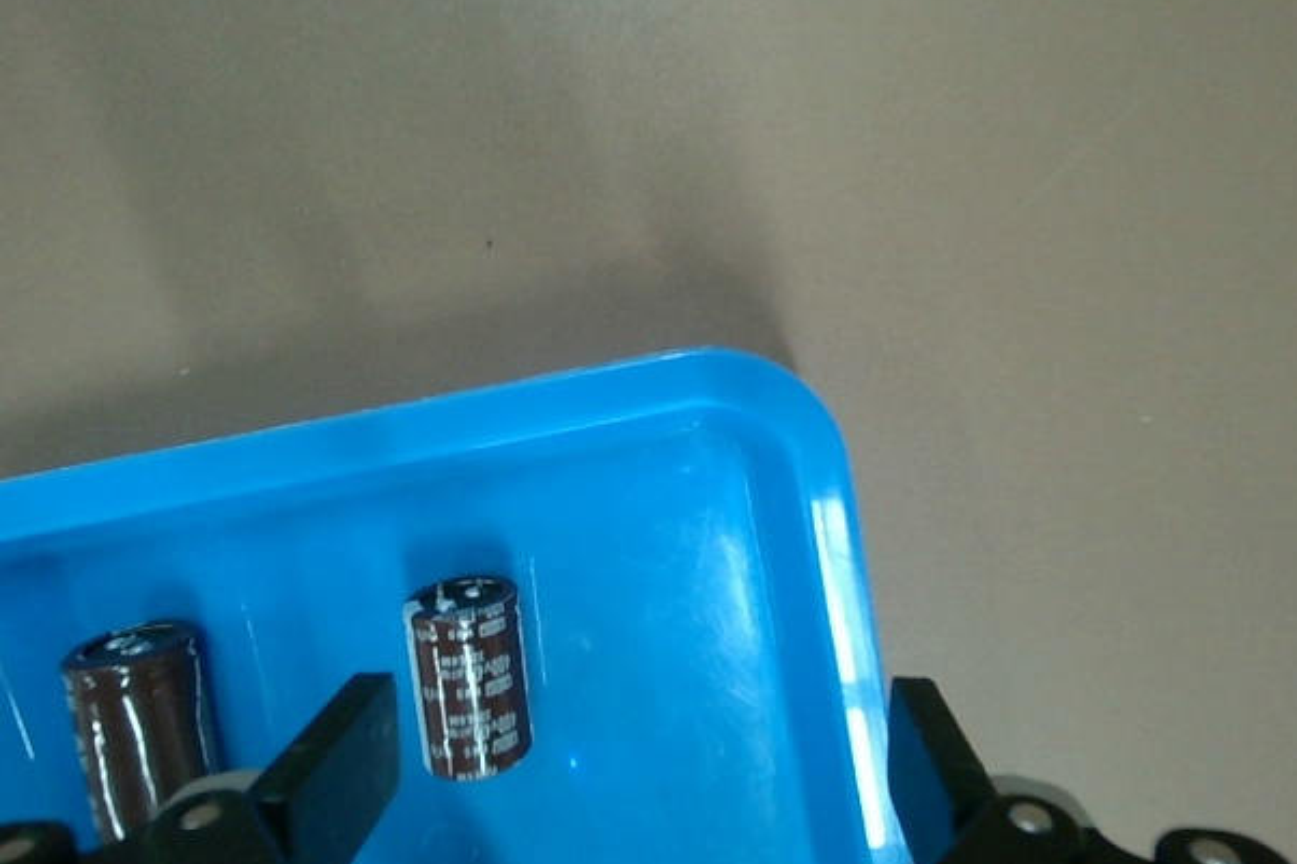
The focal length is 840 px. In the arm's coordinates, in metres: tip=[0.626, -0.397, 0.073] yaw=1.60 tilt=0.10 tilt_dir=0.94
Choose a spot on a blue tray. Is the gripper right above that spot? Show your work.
Blue tray: at (662, 498)
Where the gripper would land: (639, 582)
Gap right in the picture ≈ 0.008 m
Gap up in the picture ≈ 0.025 m
Picture right, in the arm's axes = (cos(yaw), sin(yaw)) = (cos(1.60), sin(1.60)) = (-0.029, 1.000)
Picture up, in the arm's axes = (-sin(yaw), cos(yaw)) = (-1.000, -0.029)
Move = gap right × picture right + gap up × picture up = 0.008 × (-0.029, 1.000) + 0.025 × (-1.000, -0.029) = (-0.025, 0.007) m
Target = tip + move = (0.626, -0.397) + (-0.025, 0.007) = (0.601, -0.390) m
Length of the move = √((-0.025)² + 0.007²) = 0.026 m
Lined up (within 0.02 m)? 0.026 ≥ 0.02, so no
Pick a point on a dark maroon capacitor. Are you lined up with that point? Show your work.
Dark maroon capacitor: at (462, 621)
Where the gripper would land: (639, 582)
Gap right in the picture ≈ -0.045 m
Gap up in the picture ≈ 0.002 m
Picture right, in the arm's axes = (cos(yaw), sin(yaw)) = (cos(1.60), sin(1.60)) = (-0.029, 1.000)
Picture up, in the arm's axes = (-sin(yaw), cos(yaw)) = (-1.000, -0.029)
Move = gap right × picture right + gap up × picture up = -0.045 × (-0.029, 1.000) + 0.002 × (-1.000, -0.029) = (-0.001, -0.045) m
Target = tip + move = (0.626, -0.397) + (-0.001, -0.045) = (0.625, -0.442) m
Length of the move = √((-0.001)² + (-0.045)²) = 0.045 m
Lined up (within 0.02 m)? 0.045 ≥ 0.02, so no
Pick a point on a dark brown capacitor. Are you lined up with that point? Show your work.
Dark brown capacitor: at (136, 681)
Where the gripper would land: (639, 582)
Gap right in the picture ≈ -0.128 m
Gap up in the picture ≈ -0.011 m
Picture right, in the arm's axes = (cos(yaw), sin(yaw)) = (cos(1.60), sin(1.60)) = (-0.029, 1.000)
Picture up, in the arm's axes = (-sin(yaw), cos(yaw)) = (-1.000, -0.029)
Move = gap right × picture right + gap up × picture up = -0.128 × (-0.029, 1.000) + (-0.011) × (-1.000, -0.029) = (0.015, -0.128) m
Target = tip + move = (0.626, -0.397) + (0.015, -0.128) = (0.641, -0.525) m
Length of the move = √(0.015² + (-0.128)²) = 0.129 m
Lined up (within 0.02 m)? 0.129 ≥ 0.02, so no
